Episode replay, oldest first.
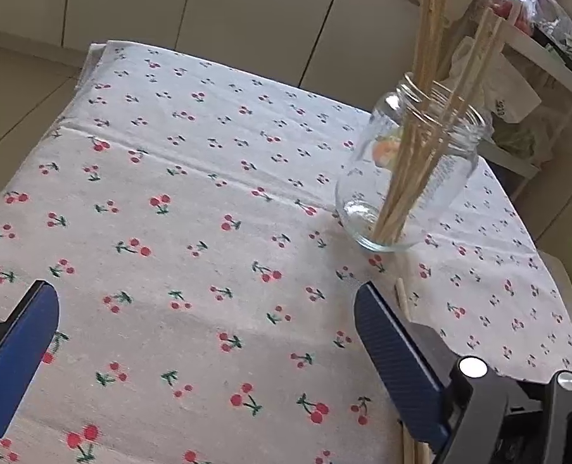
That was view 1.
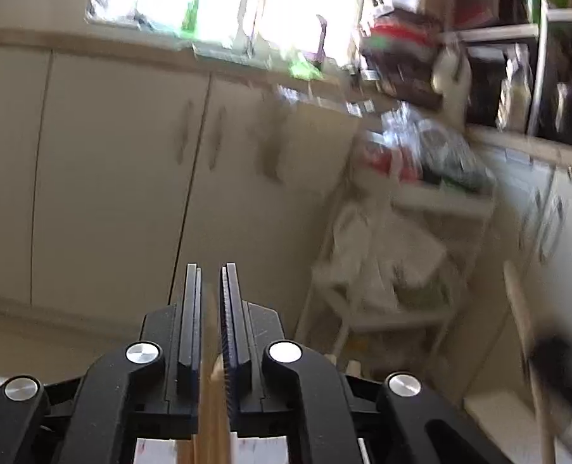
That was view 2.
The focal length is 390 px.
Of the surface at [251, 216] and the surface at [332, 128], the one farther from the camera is the surface at [251, 216].
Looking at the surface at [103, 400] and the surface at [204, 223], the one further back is the surface at [204, 223].
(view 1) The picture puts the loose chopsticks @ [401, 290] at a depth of 28 centimetres.
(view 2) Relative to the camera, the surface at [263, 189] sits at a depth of 92 centimetres.
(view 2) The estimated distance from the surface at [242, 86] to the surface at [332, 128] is 23 centimetres.
